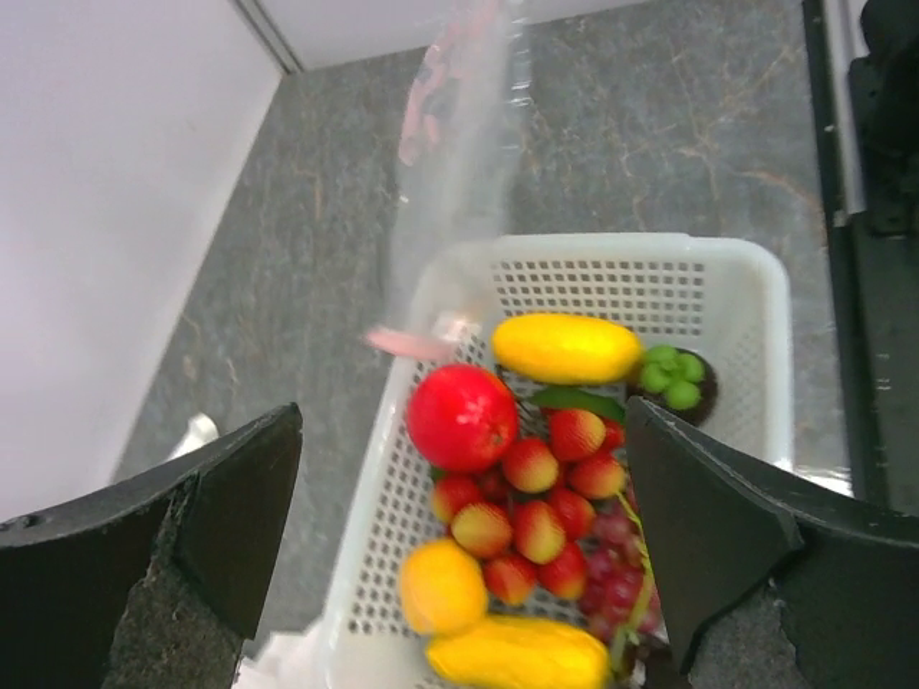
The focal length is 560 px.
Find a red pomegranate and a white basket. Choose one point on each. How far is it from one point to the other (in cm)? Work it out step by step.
Red pomegranate: at (461, 415), depth: about 38.6 cm
White basket: at (710, 297), depth: about 41.2 cm
Offset across the image: about 20.0 cm
Depth offset = 41.2 - 38.6 = 2.6 cm
Distance = sqrt(offset across the image^2 + depth offset^2) = sqrt(20.0^2 + 2.6^2) = 20.2 cm
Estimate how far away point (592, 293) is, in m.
0.45
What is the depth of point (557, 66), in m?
0.67
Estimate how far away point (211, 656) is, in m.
0.10
